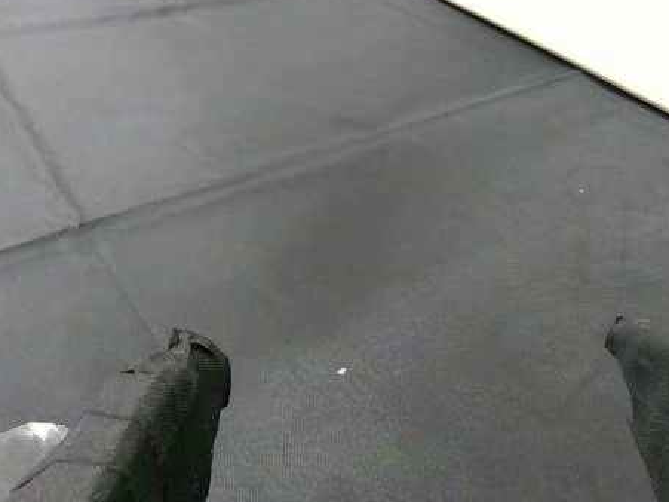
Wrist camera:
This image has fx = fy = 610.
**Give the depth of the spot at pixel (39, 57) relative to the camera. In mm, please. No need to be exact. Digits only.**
338

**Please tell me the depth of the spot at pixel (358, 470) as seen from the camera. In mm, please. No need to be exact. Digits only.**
152

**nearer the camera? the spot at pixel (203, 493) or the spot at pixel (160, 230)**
spot at pixel (203, 493)

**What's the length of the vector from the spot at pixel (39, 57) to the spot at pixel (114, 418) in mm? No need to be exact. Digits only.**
319

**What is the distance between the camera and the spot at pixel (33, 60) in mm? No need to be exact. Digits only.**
335

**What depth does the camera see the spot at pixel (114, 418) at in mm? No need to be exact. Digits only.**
73

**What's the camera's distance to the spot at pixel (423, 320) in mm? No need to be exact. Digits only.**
193

